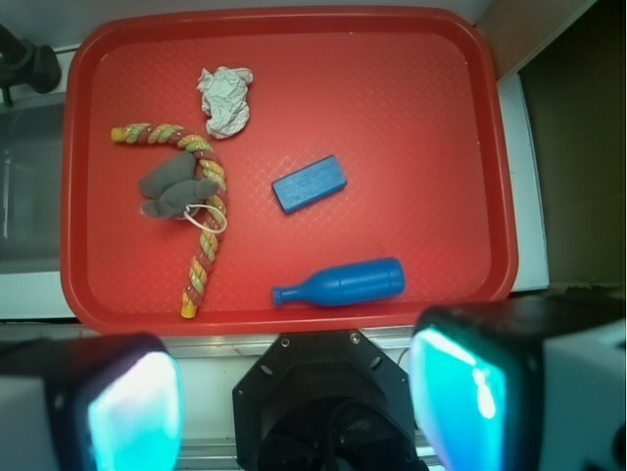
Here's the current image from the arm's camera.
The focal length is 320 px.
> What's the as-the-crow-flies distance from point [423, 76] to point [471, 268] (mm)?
189 mm
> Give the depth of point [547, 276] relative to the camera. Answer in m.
0.298 m
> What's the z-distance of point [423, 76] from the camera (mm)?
306 mm
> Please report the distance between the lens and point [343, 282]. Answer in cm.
26.1 cm
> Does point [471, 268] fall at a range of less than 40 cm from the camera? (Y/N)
Y
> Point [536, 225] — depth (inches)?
11.8 in
